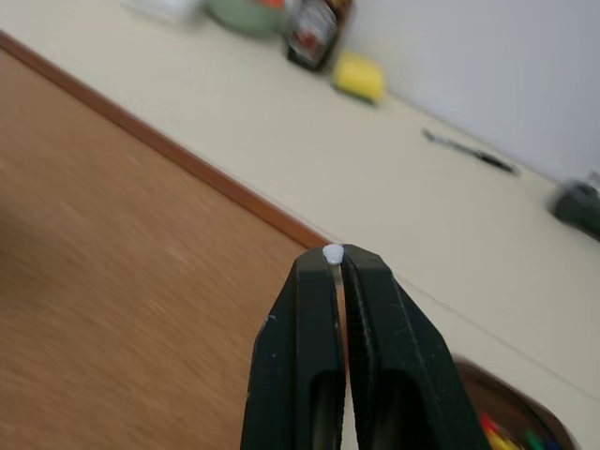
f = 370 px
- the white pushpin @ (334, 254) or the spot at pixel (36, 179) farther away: The spot at pixel (36, 179).
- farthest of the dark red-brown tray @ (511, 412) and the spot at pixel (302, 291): The dark red-brown tray @ (511, 412).
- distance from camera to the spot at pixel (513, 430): 19.6 cm.
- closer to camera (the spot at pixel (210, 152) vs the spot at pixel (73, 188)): The spot at pixel (73, 188).
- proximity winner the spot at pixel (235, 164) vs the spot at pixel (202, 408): The spot at pixel (202, 408).
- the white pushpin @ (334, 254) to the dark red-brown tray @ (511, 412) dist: 18.5 cm.
